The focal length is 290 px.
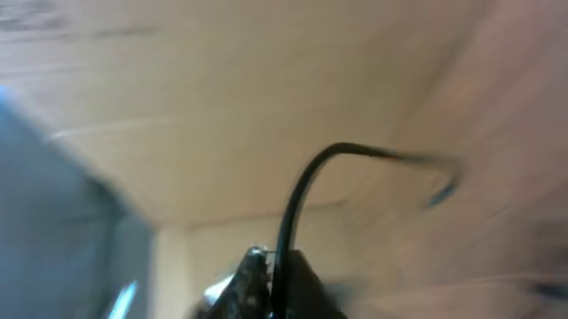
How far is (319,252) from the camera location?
3.881ft

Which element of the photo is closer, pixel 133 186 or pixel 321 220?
pixel 133 186

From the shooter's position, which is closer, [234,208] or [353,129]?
[353,129]

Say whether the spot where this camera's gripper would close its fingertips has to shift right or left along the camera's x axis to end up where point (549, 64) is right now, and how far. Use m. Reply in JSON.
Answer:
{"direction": "right", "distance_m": 0.359}

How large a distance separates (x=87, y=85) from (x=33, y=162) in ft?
10.578

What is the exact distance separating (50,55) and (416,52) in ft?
1.903

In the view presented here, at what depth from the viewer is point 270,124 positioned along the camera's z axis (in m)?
0.633

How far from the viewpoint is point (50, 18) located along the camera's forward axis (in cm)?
35.5

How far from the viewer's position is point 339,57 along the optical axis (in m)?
0.490

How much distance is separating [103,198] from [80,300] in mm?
1136

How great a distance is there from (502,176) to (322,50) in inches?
14.26

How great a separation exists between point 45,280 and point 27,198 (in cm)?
87.8

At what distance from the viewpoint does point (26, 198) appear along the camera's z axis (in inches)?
110.61

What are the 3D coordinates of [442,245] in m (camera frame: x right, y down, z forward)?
(0.359, 0.194, 0.638)

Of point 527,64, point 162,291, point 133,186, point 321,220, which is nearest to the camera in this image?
point 527,64

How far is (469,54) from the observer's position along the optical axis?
1.656ft

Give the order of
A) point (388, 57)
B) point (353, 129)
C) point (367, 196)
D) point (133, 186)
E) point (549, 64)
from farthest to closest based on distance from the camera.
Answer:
point (367, 196) → point (133, 186) → point (353, 129) → point (388, 57) → point (549, 64)

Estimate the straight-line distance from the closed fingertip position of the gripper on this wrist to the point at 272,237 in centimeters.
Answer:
113.9

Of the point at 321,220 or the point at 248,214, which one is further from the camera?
the point at 321,220

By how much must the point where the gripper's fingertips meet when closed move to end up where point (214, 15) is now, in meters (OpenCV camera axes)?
(-0.090, -0.226, 0.289)

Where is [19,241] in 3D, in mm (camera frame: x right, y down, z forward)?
(-2545, 814, 2778)

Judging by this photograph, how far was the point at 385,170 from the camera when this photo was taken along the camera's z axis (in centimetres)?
84.2

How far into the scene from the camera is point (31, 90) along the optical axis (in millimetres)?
454

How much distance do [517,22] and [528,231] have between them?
0.314 meters

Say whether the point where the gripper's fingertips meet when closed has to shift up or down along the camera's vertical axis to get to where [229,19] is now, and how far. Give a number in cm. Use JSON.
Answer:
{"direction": "up", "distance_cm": 22.5}

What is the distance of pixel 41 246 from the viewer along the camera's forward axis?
9.566 ft

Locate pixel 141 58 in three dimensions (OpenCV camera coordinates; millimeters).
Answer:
(-209, -149, 428)
